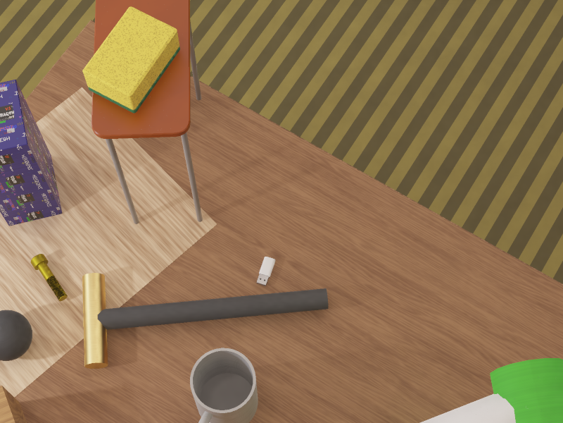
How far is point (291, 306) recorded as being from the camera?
1.247 metres

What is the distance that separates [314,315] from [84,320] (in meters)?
0.274

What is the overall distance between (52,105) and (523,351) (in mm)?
672

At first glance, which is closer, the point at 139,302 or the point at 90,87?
the point at 90,87

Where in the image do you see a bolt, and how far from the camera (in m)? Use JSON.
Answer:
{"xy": [48, 276], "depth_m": 1.269}

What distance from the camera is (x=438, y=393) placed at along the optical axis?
4.035ft

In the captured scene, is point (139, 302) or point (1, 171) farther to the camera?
point (139, 302)

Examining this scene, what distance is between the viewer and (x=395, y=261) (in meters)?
1.293

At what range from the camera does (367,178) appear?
1336mm

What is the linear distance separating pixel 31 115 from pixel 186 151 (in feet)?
0.726

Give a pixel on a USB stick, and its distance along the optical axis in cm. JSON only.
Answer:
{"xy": [265, 271], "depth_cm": 128.0}

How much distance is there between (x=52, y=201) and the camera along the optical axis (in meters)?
1.277

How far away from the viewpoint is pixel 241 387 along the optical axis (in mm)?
1229

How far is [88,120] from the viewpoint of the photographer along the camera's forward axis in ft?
4.486

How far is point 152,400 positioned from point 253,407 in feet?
0.418

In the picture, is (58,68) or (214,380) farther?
(58,68)

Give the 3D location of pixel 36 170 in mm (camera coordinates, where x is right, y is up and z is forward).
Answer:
(-277, 47, 1195)

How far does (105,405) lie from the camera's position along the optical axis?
1225 millimetres

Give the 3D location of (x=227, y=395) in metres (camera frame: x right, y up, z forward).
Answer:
(-0.062, -0.214, 1.225)
